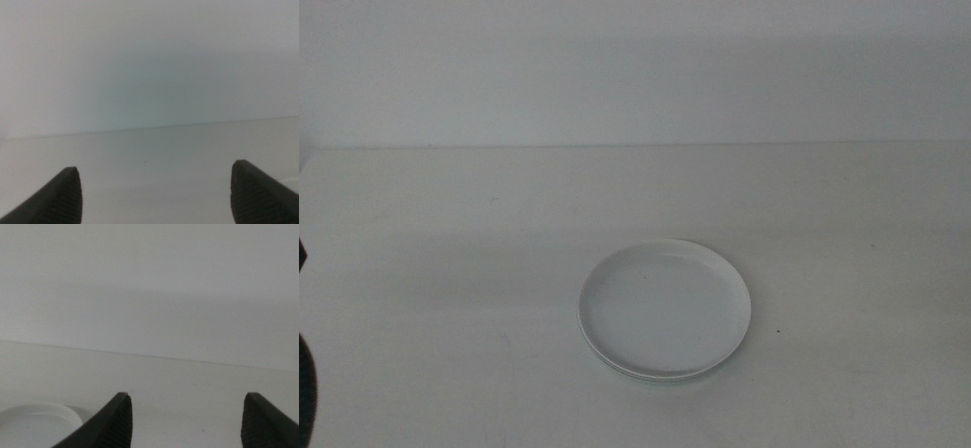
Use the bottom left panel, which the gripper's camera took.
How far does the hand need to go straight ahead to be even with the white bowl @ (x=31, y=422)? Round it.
About 29cm.

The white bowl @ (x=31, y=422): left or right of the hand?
Left.

